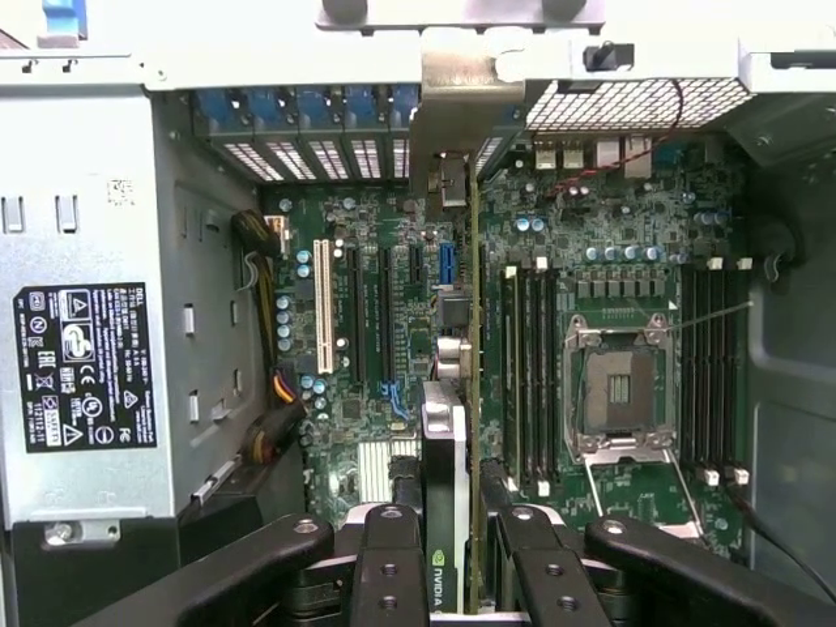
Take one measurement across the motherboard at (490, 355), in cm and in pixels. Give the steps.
Physical span ≈ 31.0 cm
Endpoints: (292, 363), (745, 346)
Span in the image = √((745 − 292)² + (363 − 346)²) = 453 px
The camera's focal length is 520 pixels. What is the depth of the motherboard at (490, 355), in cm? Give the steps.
Depth = focal length × physical span ÷ span in the image = 520 × 31.0 ÷ 453 = 35.6 cm
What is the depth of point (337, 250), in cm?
33.7
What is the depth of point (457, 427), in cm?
13.2
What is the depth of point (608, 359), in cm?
34.8
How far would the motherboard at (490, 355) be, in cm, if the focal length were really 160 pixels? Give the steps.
Depth = focal length × physical span ÷ span in the image = 160 × 31.0 ÷ 453 = 10.9 cm
